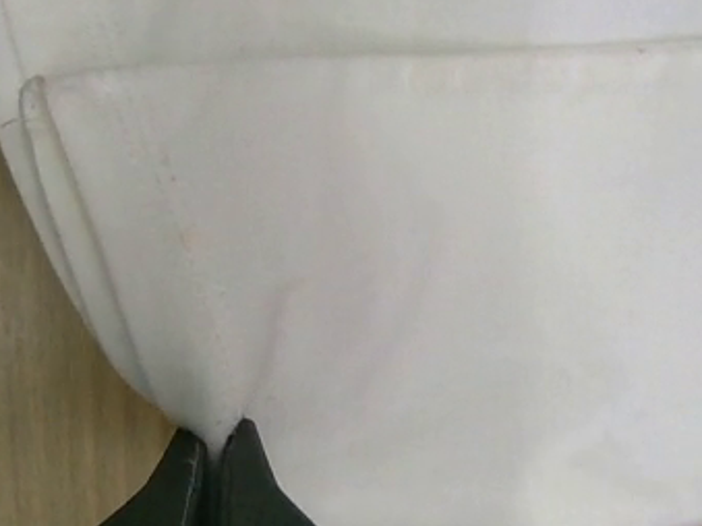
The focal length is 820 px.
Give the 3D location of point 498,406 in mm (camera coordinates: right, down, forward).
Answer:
(35, 35, 201)

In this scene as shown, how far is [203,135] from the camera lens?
0.571 feet

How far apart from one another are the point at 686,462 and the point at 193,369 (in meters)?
0.134

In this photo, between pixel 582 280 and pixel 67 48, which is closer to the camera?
pixel 67 48

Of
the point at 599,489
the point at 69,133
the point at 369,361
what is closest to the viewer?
the point at 69,133

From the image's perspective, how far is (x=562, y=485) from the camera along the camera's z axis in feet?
0.686

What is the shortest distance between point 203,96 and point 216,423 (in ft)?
0.232

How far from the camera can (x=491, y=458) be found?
0.664 feet

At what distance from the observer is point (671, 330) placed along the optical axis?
21.1cm

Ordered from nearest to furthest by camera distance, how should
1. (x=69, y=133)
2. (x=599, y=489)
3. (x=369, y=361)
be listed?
(x=69, y=133)
(x=369, y=361)
(x=599, y=489)

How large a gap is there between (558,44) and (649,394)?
0.292 feet

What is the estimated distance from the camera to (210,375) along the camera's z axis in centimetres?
17.4

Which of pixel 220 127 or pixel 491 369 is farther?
pixel 491 369

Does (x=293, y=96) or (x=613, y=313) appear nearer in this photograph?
(x=293, y=96)

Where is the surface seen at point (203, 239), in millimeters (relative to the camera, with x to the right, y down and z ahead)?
(-32, -5, 175)

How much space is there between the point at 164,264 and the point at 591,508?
126 millimetres

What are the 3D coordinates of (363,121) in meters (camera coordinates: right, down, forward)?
(0.002, -0.031, 0.182)

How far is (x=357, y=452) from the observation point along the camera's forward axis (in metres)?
0.194

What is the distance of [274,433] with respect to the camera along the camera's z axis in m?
0.185

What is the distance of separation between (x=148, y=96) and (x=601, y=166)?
0.344ft

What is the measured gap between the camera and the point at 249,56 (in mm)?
176

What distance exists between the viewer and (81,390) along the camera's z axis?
0.190 meters

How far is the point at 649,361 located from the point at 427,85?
8.9 cm
